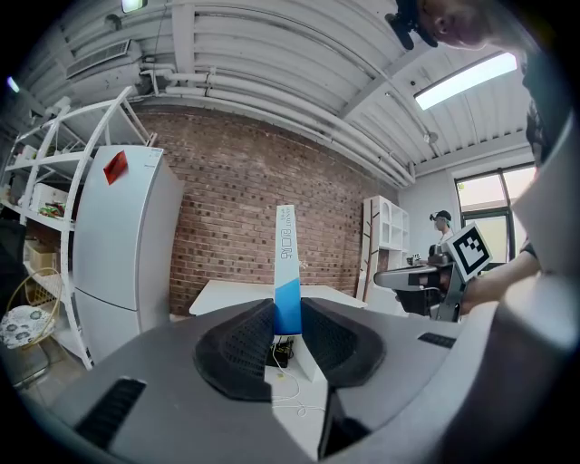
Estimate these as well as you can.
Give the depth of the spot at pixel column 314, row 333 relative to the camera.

Approximately 0.08 m.

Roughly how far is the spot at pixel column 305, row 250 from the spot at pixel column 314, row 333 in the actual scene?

Approximately 1.41 m.

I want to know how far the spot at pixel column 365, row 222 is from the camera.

Approximately 1.79 m.

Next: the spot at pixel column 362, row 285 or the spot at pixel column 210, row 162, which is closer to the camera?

The spot at pixel column 210, row 162.

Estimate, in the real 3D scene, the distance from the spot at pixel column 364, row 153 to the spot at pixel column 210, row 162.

Approximately 2.04 m.

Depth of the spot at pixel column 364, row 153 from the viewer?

Approximately 1.73 m.

